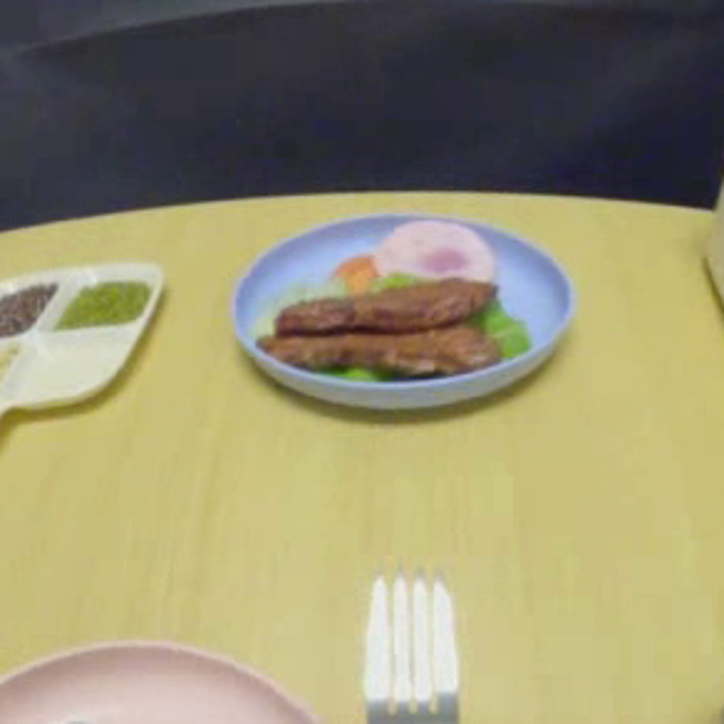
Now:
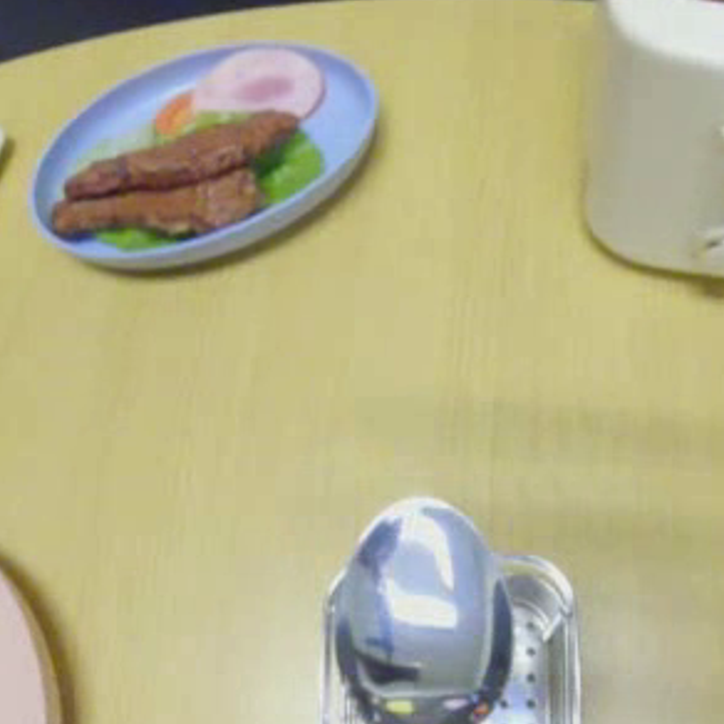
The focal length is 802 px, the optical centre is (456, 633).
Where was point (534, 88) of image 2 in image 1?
[672, 276]
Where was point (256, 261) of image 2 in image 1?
[492, 410]
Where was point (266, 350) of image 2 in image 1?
[526, 489]
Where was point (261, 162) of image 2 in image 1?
[478, 319]
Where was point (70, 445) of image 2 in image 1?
[323, 571]
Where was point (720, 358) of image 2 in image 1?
out of view
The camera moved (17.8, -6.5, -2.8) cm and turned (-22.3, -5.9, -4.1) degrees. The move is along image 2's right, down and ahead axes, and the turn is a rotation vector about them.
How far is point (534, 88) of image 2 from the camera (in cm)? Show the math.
Match in image 1: (672, 276)
Lens distortion: too large to triangulate
Estimated depth ≈ 37.5 cm
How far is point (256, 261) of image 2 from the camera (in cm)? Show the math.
Match in image 1: (492, 410)
Lens distortion: too large to triangulate
Estimated depth ≈ 36.8 cm
